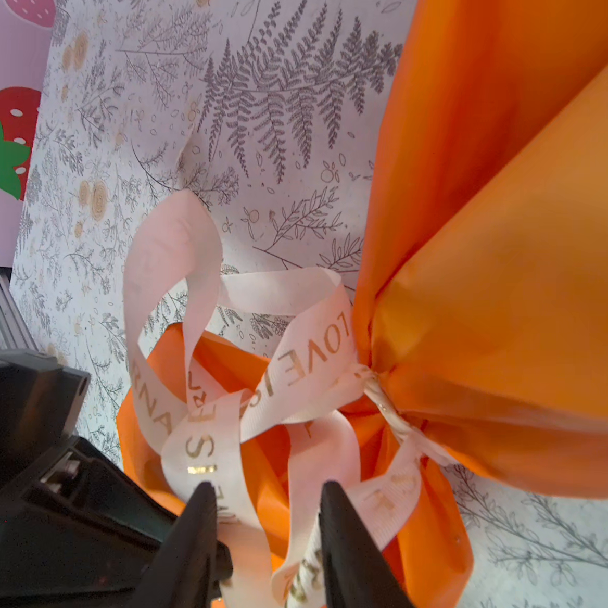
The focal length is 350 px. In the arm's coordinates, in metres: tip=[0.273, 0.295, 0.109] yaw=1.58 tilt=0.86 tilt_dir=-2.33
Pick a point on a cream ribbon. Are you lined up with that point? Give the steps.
Cream ribbon: pixel (293, 367)
Spot straight below the gripper: (392, 430)
Gap right in the image ≈ -0.002 m
Gap up in the image ≈ 0.033 m
Image right, in the arm's axes = (cos(yaw), sin(yaw)) = (cos(1.58), sin(1.58)) = (-0.009, 1.000)
Image up, in the arm's axes = (-sin(yaw), cos(yaw)) = (-1.000, -0.009)
Move = gap right · image right + gap up · image up = -0.002 · (-0.009, 1.000) + 0.033 · (-1.000, -0.009) = (-0.033, -0.002) m
Target = tip + move = (0.273, 0.295) + (-0.033, -0.002) = (0.240, 0.293) m
Length of the move = √((-0.033)² + (-0.002)²) = 0.033 m
Lined up (within 0.02 m)? 0.033 ≥ 0.02, so no
